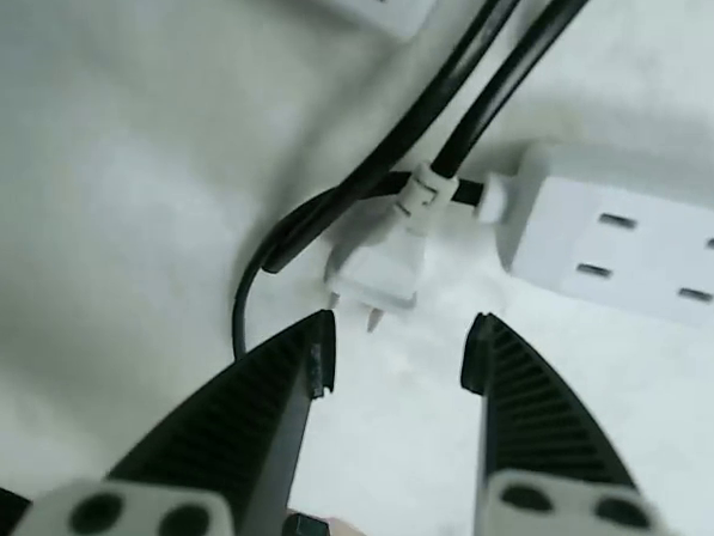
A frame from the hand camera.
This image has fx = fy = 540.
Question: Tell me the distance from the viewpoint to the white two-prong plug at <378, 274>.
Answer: 13.8 cm

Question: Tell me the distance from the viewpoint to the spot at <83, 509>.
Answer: 7.2 cm

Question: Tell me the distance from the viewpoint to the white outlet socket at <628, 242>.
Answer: 11.1 cm

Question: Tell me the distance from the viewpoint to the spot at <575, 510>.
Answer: 7.3 cm

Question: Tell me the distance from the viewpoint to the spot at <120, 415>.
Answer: 18.4 cm

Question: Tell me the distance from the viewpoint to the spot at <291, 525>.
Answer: 21.2 cm

